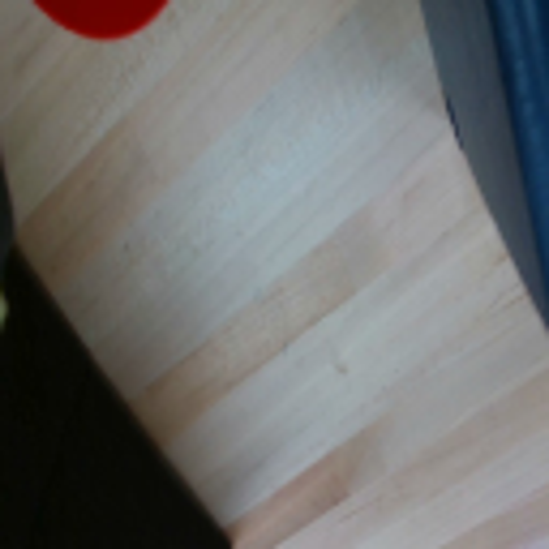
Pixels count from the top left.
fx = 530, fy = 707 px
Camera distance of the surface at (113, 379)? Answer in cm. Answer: About 34.2 cm
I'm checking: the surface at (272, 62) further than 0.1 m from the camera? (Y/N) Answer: Y
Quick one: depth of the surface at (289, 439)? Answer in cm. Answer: About 36.3 cm
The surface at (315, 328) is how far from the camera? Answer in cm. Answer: About 32.8 cm
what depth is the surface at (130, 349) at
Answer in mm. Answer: About 334 mm
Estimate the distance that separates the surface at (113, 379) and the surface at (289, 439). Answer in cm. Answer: About 12.0 cm
